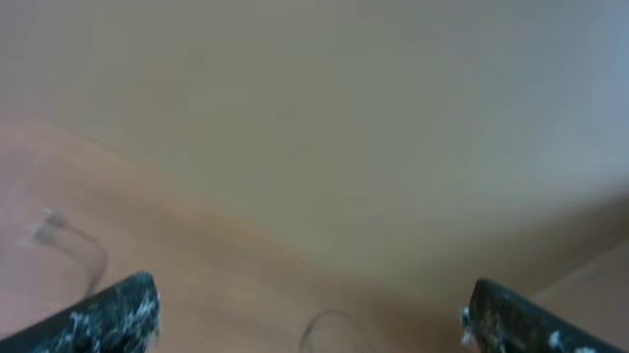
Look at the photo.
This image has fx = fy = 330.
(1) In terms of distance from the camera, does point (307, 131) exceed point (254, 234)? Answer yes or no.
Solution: No.
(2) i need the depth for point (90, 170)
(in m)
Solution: 0.552 m.
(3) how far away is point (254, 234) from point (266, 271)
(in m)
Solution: 0.079 m.
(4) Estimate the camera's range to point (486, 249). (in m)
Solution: 0.788 m.
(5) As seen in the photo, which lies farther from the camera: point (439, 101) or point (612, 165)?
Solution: Point (612, 165).
